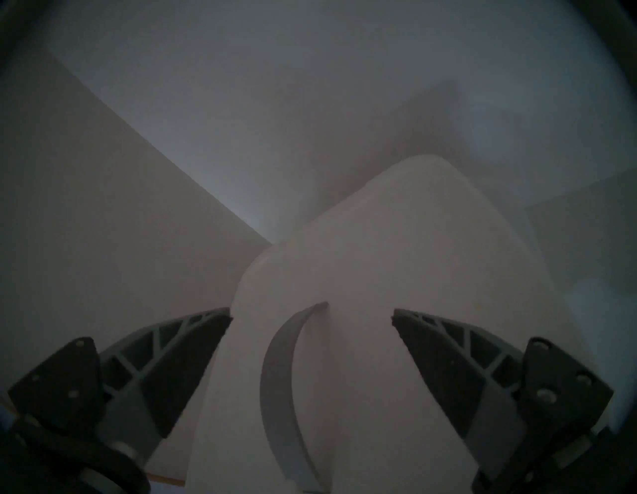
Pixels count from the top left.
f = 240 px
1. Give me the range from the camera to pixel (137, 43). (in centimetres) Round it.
30 cm.
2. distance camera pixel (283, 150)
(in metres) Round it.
0.41 m.
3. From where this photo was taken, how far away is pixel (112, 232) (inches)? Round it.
14 in.
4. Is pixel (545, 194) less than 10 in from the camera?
No.
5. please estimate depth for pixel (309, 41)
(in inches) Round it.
11 in.
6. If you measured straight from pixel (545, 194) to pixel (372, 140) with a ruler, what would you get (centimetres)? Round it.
31 cm.
